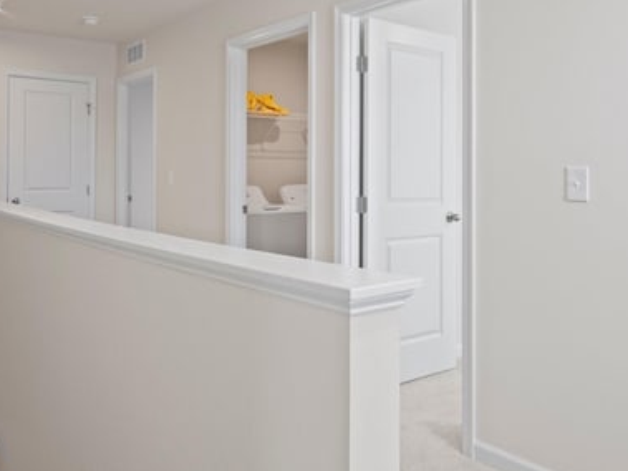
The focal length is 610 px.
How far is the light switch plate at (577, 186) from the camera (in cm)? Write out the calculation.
Edges: (577, 165), (577, 202)
True size ~ 13.1 cm
Size in the image = 202 - 165 = 37 px
Distance from the camera = focal length * true size / size in the image = 610 * 13.1 / 37 = 216.0 cm
